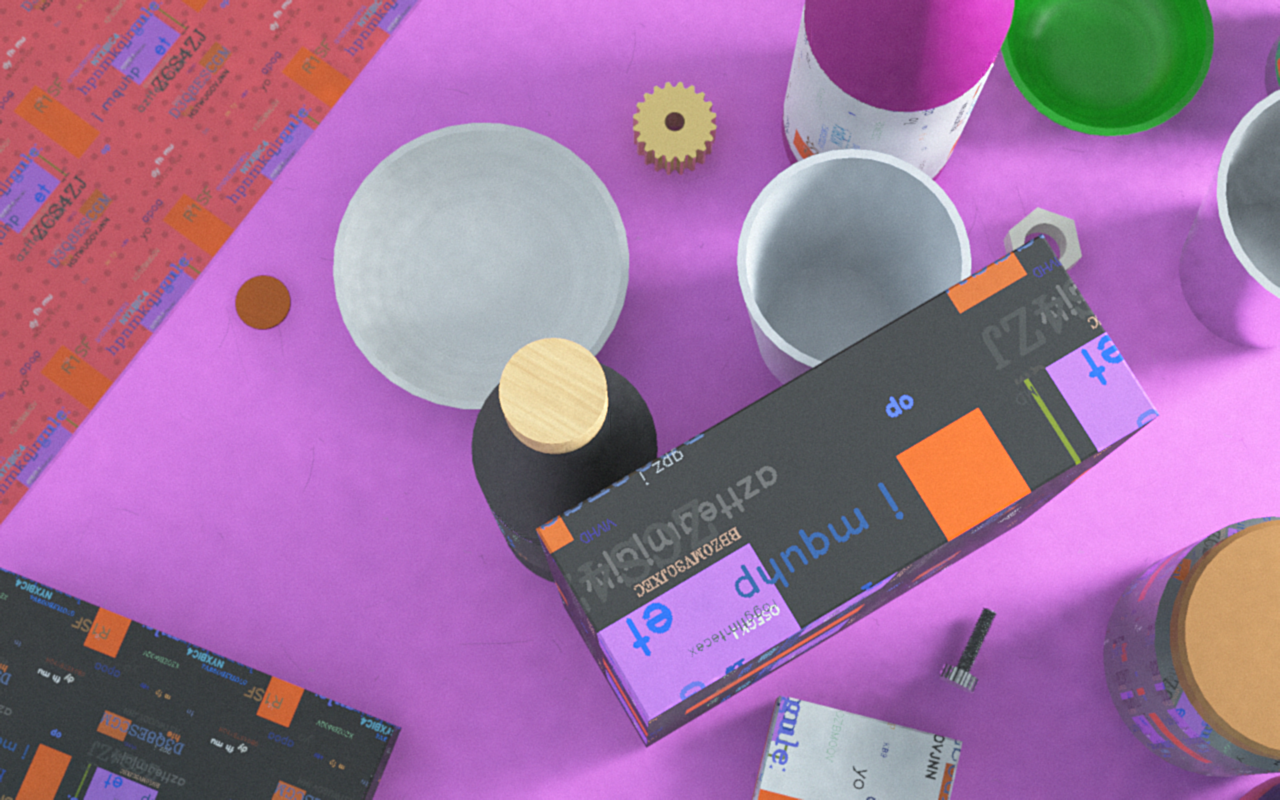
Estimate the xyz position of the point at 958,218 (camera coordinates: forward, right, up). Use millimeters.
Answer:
(741, 110, 62)

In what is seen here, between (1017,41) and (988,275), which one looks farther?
(1017,41)

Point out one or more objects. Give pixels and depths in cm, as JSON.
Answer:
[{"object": "box", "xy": [842, 489], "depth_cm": 60.1}, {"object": "gear", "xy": [677, 114], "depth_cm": 84.3}]

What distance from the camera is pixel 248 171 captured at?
5.931 ft

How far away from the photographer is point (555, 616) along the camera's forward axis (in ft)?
2.691

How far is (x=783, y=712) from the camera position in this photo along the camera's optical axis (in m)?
0.786

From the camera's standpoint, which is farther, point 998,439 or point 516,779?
point 516,779

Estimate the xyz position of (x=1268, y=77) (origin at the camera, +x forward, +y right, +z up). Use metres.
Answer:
(0.856, 0.250, 0.128)

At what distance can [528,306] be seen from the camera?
33.04 inches

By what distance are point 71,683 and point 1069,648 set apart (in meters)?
0.373

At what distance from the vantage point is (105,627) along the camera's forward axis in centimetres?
79.6

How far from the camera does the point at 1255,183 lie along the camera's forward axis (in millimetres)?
827

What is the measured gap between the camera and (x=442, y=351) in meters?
0.834

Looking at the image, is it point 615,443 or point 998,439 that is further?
point 615,443

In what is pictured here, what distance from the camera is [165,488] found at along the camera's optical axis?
830 mm

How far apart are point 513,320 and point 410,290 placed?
42mm

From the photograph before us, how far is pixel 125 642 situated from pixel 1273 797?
16.43 inches

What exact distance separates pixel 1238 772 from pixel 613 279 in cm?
29.1
